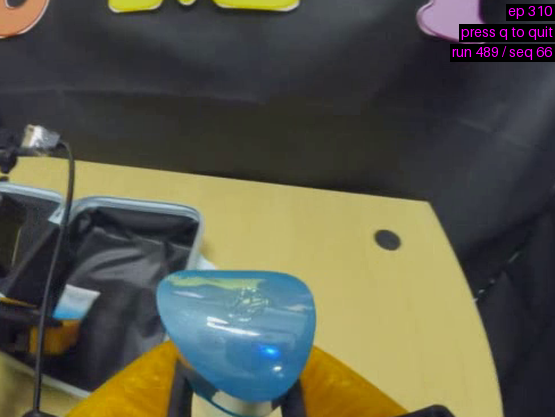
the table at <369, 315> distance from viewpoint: 51.6 cm
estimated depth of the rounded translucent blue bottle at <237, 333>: 9.7 cm
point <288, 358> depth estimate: 9.5 cm
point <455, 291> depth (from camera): 56.6 cm
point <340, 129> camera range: 73.3 cm
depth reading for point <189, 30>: 61.5 cm
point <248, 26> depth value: 61.2 cm
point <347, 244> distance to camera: 64.7 cm
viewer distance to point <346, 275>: 58.3 cm
